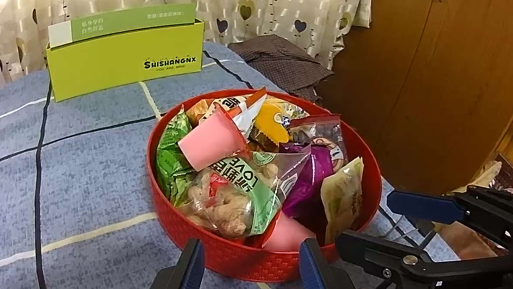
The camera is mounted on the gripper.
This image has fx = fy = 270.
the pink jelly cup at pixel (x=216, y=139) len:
42mm.
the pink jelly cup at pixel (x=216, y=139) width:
30mm.
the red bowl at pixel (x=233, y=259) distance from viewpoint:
175mm.
